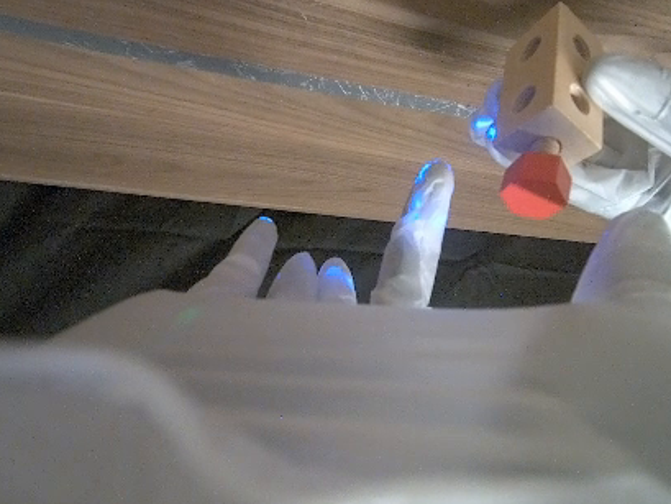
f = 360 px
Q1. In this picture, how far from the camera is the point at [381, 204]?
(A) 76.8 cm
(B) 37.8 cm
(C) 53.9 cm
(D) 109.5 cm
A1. (C)

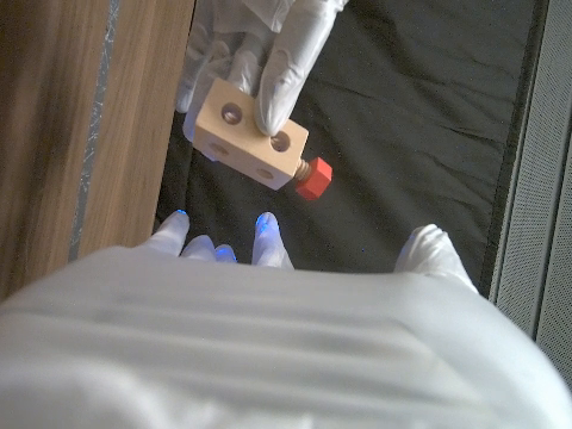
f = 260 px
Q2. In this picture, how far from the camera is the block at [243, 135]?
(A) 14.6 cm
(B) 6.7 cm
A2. (A)

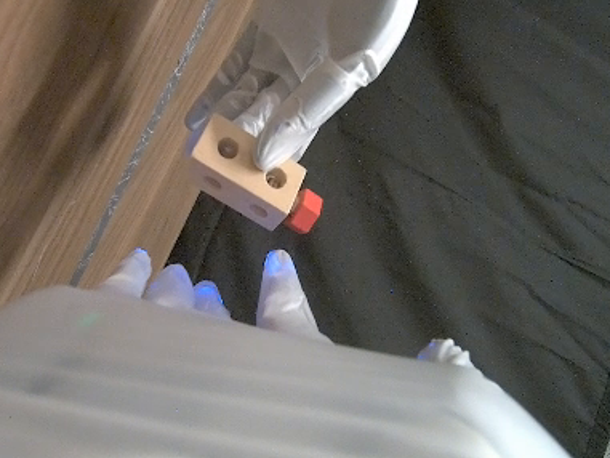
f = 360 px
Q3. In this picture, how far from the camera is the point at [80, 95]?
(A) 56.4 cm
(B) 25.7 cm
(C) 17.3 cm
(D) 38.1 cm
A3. (B)

